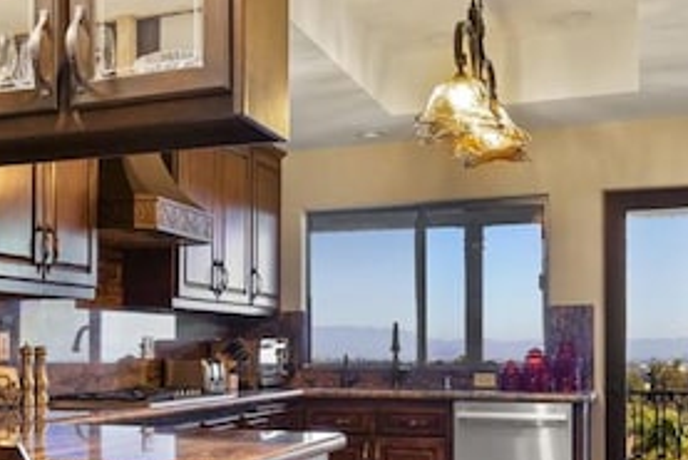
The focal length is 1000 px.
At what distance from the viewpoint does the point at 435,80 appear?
5769mm

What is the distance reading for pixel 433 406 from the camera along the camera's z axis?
569 cm

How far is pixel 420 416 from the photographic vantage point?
5698 mm

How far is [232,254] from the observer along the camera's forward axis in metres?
5.83

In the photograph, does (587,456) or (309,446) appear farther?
(587,456)

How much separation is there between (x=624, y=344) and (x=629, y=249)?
55cm

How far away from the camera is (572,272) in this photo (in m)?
6.17

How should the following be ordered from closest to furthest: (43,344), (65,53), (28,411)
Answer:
(65,53) < (28,411) < (43,344)

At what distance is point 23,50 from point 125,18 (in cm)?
28

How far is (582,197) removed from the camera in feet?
20.3

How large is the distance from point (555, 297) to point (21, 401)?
340 centimetres

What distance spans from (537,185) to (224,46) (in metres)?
4.21

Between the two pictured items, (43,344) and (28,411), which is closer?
(28,411)

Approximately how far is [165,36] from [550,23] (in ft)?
11.0

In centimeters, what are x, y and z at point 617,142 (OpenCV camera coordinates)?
(153, -47, 619)

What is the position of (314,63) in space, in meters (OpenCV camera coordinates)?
(-0.15, -0.73, 4.58)

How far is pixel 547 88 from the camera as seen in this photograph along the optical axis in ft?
18.5

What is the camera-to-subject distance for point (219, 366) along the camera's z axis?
569 cm

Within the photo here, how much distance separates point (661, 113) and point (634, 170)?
347mm

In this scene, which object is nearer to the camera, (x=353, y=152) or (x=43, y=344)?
(x=43, y=344)

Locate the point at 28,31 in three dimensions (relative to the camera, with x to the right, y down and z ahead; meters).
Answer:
(-0.77, -0.49, 2.42)

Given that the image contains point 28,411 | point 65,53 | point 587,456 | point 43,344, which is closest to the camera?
point 65,53

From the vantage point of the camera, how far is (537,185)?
20.5ft
